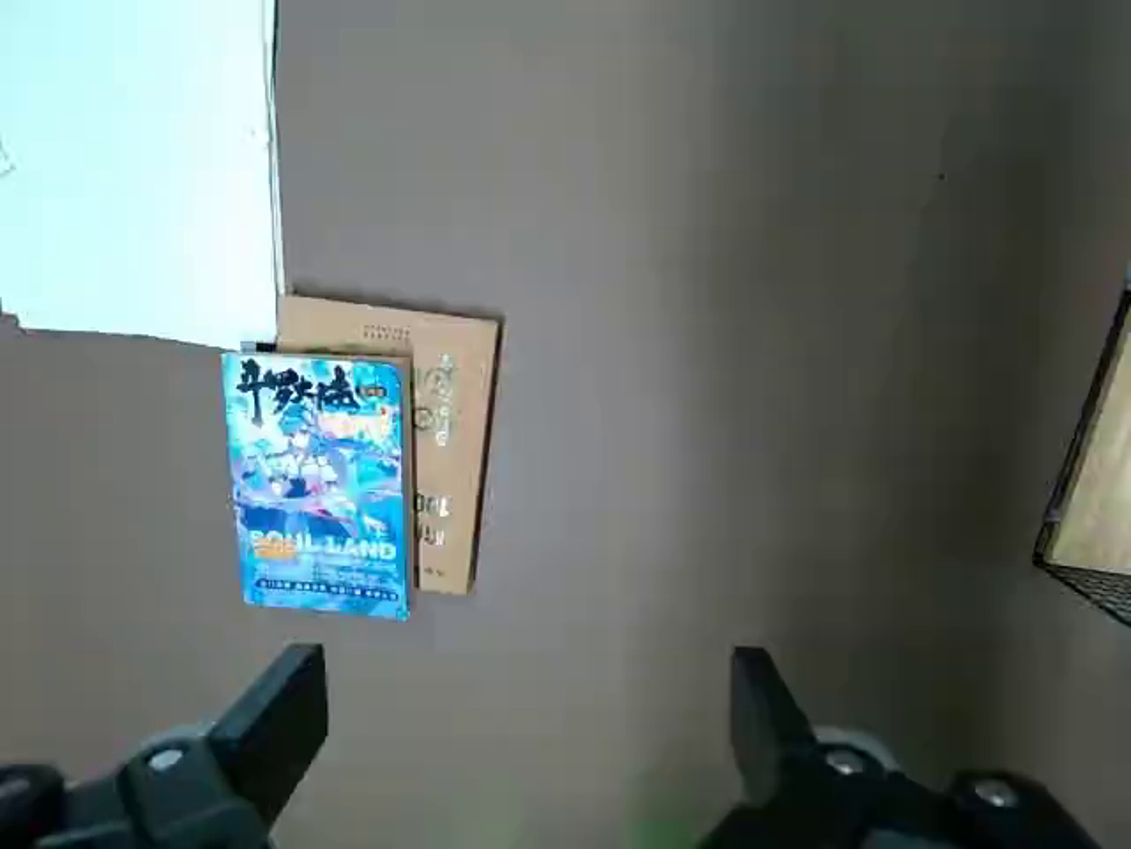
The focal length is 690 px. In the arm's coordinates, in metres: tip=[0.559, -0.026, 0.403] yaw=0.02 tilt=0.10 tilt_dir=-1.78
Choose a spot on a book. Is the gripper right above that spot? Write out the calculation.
Book: pixel (320, 480)
Where the gripper would land: (578, 385)
Gap right in the picture ≈ -0.202 m
Gap up in the picture ≈ -0.069 m
Picture right, in the arm's axes = (cos(yaw), sin(yaw)) = (cos(0.02), sin(0.02)) = (1.000, 0.020)
Picture up, in the arm's axes = (-sin(yaw), cos(yaw)) = (-0.020, 1.000)
Move = gap right × picture right + gap up × picture up = -0.202 × (1.000, 0.020) + (-0.069) × (-0.020, 1.000) = (-0.201, -0.073) m
New position = tip + move = (0.559, -0.026) + (-0.201, -0.073) = (0.358, -0.099) m
Length of the move = √((-0.201)² + (-0.073)²) = 0.214 m
Lined up (within 0.02 m)? 0.214 ≥ 0.02, so no
